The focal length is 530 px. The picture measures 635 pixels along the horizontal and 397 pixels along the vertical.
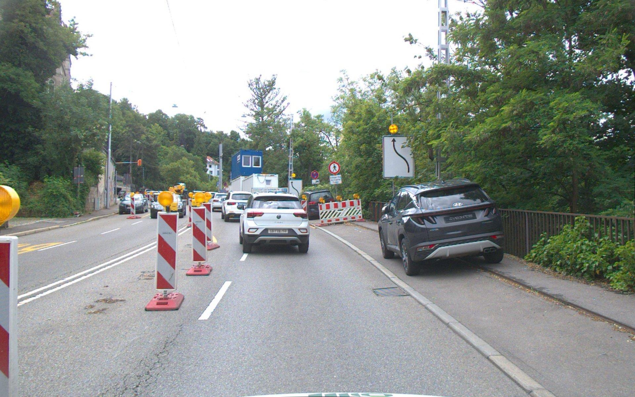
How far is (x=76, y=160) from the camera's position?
3530cm

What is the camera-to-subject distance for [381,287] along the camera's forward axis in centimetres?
922

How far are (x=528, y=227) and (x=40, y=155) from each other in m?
34.2

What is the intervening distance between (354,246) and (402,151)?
633cm

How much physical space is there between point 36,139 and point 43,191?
11.8 ft

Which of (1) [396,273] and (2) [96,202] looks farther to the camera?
(2) [96,202]

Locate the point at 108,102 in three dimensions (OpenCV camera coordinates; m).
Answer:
(-14.81, -6.12, 36.91)

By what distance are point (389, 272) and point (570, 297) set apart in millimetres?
4181

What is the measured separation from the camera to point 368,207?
90.2 ft

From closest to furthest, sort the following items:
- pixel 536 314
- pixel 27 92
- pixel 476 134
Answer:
pixel 536 314, pixel 476 134, pixel 27 92

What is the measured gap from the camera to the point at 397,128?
26.7 m

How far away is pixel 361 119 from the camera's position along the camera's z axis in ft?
96.0

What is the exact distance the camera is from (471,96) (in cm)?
1383

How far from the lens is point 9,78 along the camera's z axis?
32.5m

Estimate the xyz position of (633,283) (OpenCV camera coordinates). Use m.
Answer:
(4.22, 1.14, 7.25)

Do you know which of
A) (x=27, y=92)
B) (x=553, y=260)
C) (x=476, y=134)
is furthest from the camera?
(x=27, y=92)

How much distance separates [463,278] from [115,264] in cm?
734

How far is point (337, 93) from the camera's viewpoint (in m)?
34.7

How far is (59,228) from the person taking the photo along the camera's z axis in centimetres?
2487

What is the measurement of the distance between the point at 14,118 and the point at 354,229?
83.2 feet

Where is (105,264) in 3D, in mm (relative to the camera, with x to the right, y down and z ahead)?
(-4767, 1445, 11736)

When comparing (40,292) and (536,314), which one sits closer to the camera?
(536,314)

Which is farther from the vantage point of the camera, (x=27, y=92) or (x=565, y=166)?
(x=27, y=92)
